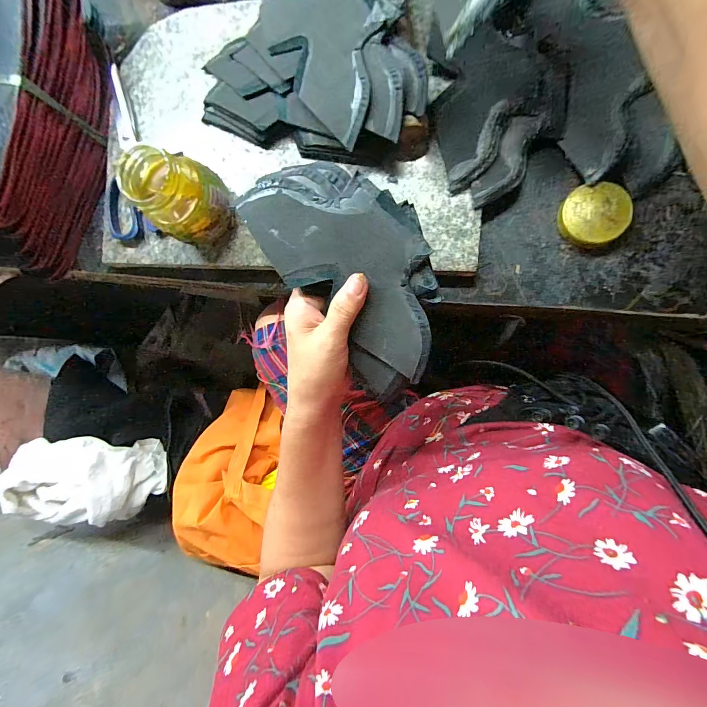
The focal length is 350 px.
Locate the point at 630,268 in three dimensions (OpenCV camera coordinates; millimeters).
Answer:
(246, -75, 309)

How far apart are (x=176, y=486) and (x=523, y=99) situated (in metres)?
0.644

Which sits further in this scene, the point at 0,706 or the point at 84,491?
the point at 84,491

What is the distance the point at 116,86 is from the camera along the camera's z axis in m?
0.382

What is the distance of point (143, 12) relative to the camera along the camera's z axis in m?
0.407

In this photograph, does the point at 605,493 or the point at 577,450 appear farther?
the point at 577,450

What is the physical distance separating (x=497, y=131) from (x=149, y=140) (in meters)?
0.359

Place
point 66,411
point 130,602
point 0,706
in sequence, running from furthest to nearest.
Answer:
1. point 66,411
2. point 130,602
3. point 0,706

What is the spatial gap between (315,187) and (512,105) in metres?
0.206

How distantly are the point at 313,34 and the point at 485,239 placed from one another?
238 mm

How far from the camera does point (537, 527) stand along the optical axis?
22.7 cm

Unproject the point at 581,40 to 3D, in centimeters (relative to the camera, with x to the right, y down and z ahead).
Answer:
(20.3, -28.0, 31.0)

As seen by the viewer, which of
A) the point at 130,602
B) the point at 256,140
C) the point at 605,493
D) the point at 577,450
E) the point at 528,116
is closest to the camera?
the point at 605,493

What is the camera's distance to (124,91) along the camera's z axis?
383mm

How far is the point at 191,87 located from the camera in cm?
37.2

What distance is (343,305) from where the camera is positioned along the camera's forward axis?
25.4cm

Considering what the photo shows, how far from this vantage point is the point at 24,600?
51.0 cm

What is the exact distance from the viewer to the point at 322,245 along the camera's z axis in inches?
10.05

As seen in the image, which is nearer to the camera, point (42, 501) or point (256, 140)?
point (256, 140)

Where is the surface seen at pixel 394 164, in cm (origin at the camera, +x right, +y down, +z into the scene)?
(3.9, -18.1, 33.2)

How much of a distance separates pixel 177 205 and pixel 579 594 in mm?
384

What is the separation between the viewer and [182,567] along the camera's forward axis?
612mm

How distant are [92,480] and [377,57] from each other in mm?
707
